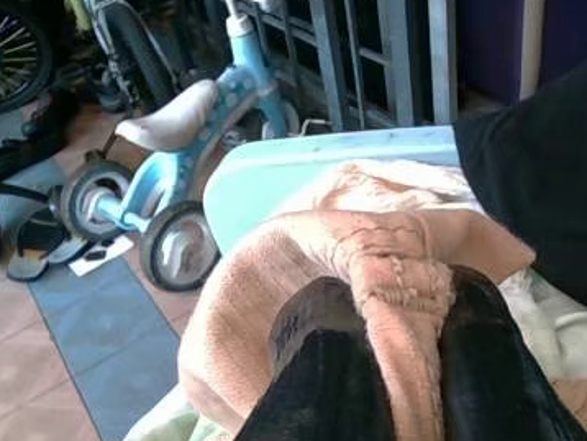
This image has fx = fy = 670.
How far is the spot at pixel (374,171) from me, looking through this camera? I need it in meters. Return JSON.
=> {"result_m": 0.354}
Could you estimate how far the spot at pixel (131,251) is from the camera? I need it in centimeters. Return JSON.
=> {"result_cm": 139.1}
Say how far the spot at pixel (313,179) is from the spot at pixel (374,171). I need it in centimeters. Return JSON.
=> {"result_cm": 4.6}
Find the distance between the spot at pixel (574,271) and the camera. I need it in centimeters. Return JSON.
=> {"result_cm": 27.0}
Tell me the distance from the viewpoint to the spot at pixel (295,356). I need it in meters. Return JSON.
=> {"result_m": 0.067}
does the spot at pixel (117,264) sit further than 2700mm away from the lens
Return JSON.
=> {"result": false}
